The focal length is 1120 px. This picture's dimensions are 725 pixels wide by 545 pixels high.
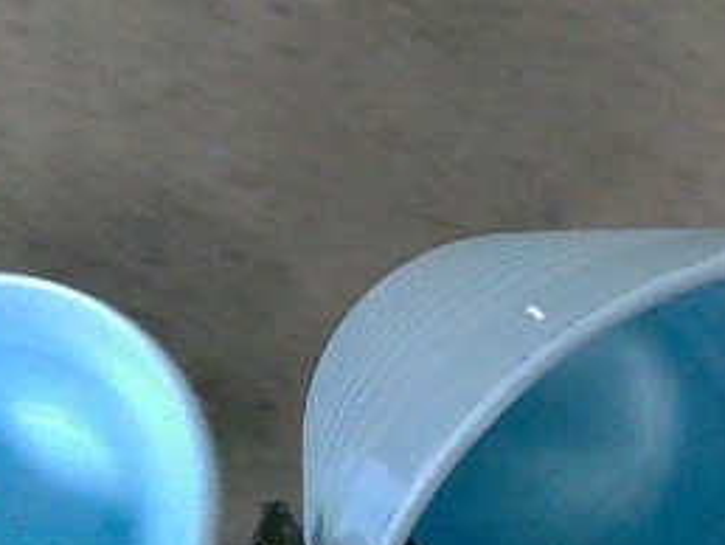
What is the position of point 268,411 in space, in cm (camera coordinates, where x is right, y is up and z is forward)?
(-2.3, -3.4, 27.2)

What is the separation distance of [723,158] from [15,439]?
8.13 inches

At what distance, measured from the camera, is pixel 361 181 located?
29.6 centimetres

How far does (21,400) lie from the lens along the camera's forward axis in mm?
243

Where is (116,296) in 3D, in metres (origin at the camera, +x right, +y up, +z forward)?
(-0.061, -0.006, 0.271)

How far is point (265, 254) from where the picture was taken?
0.28 meters

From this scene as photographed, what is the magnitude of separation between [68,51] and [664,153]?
165 millimetres

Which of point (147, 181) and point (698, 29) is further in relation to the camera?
point (698, 29)

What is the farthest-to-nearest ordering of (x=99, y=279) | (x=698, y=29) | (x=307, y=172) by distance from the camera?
(x=698, y=29), (x=307, y=172), (x=99, y=279)

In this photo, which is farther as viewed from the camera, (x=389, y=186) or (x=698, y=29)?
(x=698, y=29)

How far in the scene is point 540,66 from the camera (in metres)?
0.32

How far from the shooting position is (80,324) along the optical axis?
193 millimetres

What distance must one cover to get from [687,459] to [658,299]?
0.10 meters

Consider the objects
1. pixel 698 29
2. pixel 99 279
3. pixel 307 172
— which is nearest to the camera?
pixel 99 279

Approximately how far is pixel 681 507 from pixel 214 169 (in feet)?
0.52

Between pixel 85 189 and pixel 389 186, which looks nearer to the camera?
pixel 85 189

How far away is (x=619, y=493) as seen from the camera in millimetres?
172

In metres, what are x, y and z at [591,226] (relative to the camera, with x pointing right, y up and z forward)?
(0.060, 0.012, 0.309)

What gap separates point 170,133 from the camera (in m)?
0.29

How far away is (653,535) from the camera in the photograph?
168mm

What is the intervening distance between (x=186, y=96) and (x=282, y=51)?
0.03m

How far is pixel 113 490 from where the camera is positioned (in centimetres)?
24.4

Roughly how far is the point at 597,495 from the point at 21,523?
0.13 metres
